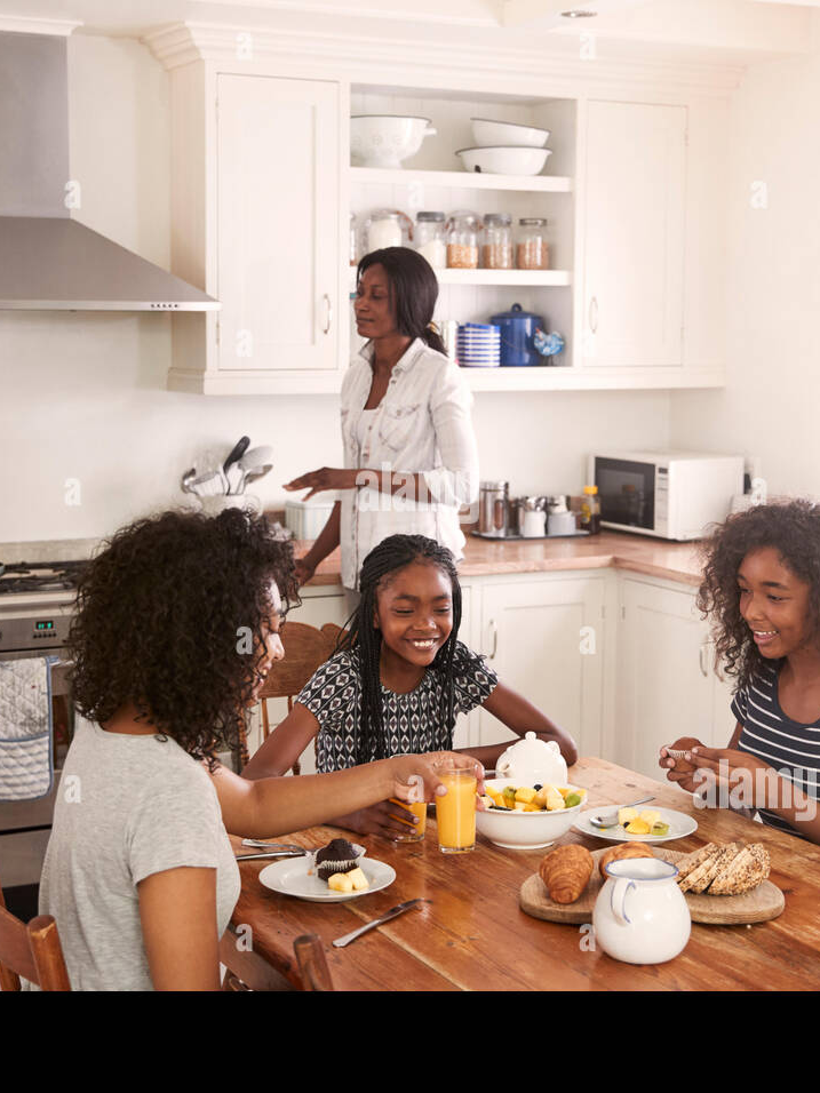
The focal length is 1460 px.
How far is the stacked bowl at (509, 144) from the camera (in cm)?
430.5
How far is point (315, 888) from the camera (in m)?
1.889
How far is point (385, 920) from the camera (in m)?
1.759
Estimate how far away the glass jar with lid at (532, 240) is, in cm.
443.4
